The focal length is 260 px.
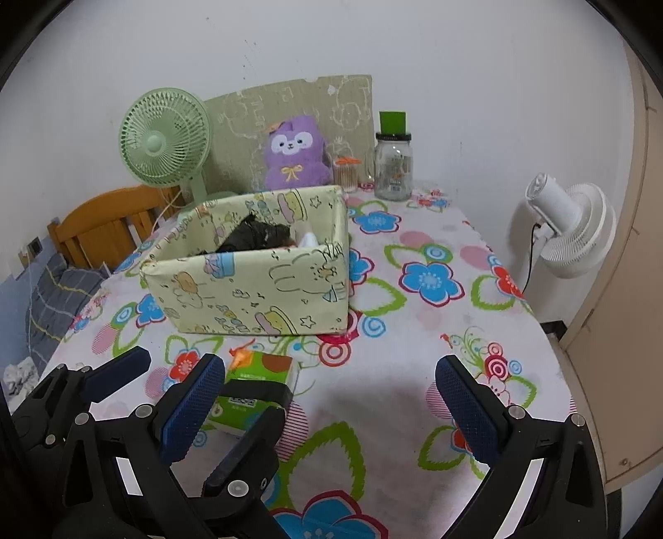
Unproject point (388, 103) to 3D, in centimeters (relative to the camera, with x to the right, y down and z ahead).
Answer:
(14.1, -43.0, 48.6)

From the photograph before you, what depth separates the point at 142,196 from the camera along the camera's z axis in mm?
611

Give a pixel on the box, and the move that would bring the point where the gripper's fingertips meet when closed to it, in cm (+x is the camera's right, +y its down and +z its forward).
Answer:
(252, 286), offset (-6.4, -3.5, 7.3)

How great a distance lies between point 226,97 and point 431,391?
2.372ft

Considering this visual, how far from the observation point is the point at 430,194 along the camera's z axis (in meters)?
0.53

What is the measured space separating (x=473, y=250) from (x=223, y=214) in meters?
0.37

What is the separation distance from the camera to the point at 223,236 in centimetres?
34.1

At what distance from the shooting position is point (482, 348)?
0.691 feet

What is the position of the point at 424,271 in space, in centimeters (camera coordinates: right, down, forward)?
(12.2, -1.6, 31.1)

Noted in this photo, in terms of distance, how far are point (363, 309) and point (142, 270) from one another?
228mm

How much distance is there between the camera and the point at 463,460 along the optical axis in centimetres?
13.6

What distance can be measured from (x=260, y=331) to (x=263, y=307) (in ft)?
0.11

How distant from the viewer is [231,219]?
1.061 feet

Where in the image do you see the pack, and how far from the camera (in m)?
[259,387], 0.180 m

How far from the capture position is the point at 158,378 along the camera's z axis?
0.694 feet

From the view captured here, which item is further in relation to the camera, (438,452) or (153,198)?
(153,198)

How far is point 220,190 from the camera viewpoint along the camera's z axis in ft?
2.13

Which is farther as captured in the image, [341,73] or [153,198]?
[153,198]

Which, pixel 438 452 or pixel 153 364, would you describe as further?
pixel 153 364
